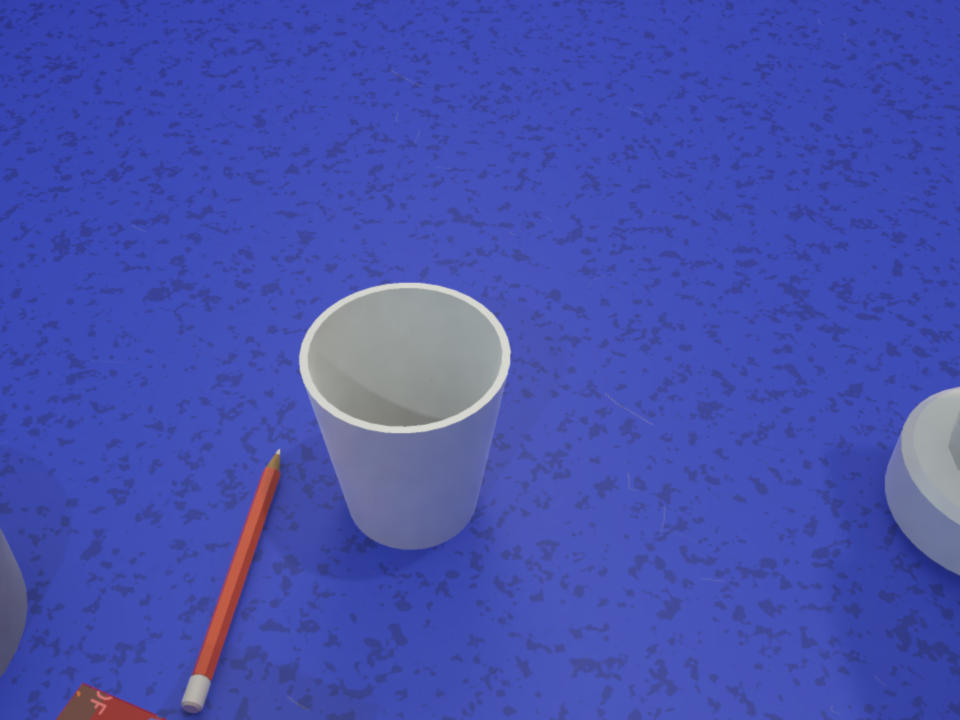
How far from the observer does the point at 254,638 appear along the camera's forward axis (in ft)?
1.503

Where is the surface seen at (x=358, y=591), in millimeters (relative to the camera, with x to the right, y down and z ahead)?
(-49, 93, 474)

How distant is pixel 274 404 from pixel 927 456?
11.18 inches

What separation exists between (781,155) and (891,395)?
18.8 centimetres

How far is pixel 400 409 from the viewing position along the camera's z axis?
1.666 ft

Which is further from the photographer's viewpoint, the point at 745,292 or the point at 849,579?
the point at 745,292

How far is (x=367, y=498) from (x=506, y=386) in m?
0.115

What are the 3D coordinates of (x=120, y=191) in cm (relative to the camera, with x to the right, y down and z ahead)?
(-19.9, -9.3, 65.3)

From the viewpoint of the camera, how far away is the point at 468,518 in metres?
0.494

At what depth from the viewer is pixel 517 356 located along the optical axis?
1.858 ft

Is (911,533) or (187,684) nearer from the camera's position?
(187,684)

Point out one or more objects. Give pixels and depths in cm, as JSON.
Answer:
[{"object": "pencil", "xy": [231, 590], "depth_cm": 46.5}]

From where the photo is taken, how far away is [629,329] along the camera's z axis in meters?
0.580

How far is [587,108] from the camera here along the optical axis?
0.713 metres

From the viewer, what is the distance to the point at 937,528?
471mm

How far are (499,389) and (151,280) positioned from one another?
24.9cm

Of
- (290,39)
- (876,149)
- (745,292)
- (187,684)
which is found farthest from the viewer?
(290,39)

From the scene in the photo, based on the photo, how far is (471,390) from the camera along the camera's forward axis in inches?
19.13
